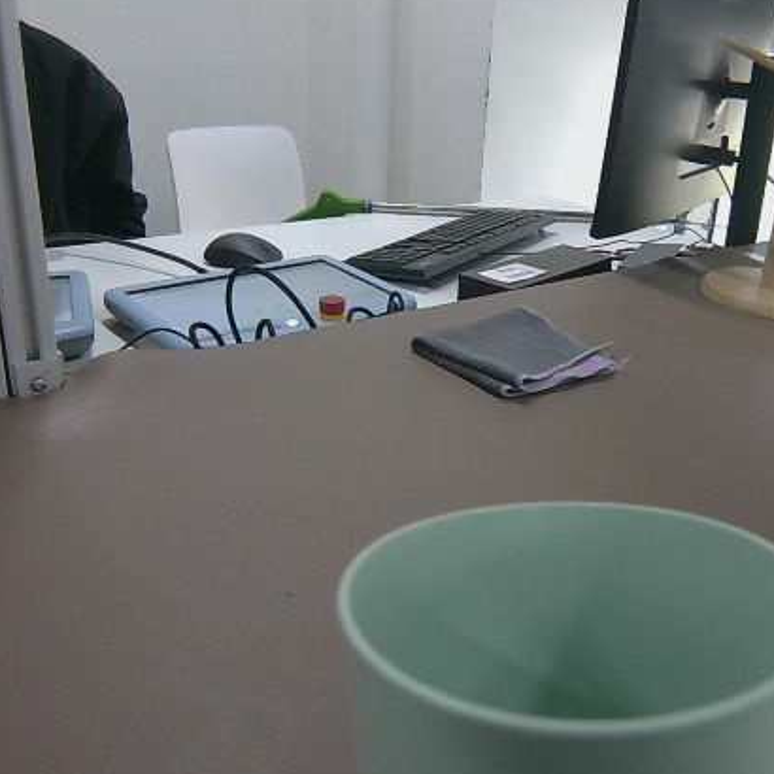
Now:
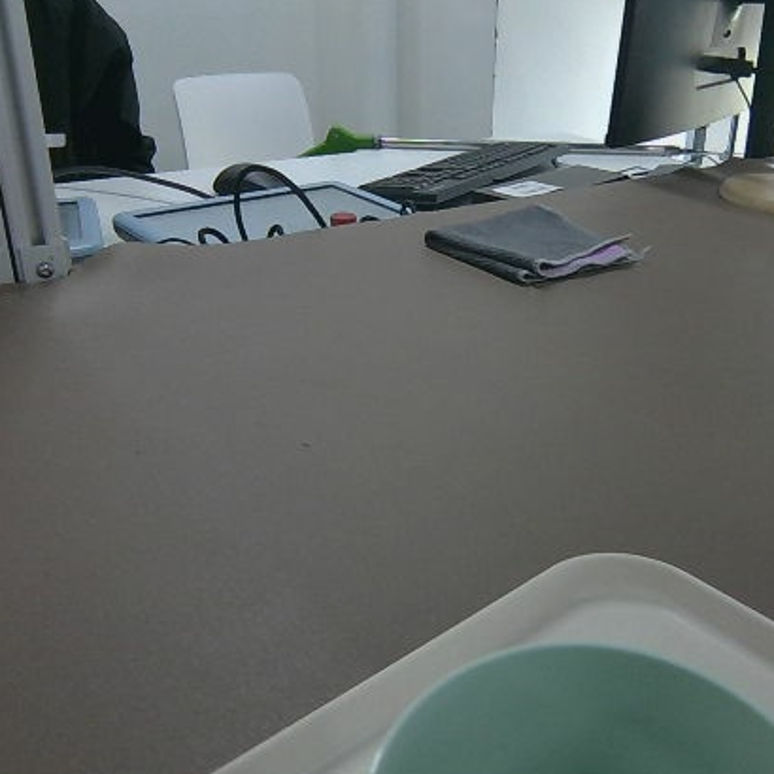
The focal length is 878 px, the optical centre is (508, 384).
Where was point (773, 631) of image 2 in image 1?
hidden
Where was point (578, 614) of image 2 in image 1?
hidden
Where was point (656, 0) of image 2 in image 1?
[639, 102]
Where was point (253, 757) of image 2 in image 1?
out of view
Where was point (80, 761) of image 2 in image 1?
out of view
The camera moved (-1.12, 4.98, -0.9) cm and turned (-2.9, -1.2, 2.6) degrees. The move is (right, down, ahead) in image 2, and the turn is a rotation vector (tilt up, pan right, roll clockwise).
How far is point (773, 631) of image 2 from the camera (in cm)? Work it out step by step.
Same point in image 1: hidden, so can't triangulate
Depth by eye ≈ 37.2 cm
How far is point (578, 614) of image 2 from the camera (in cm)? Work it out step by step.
Same point in image 1: hidden, so can't triangulate
Depth by eye ≈ 37.3 cm
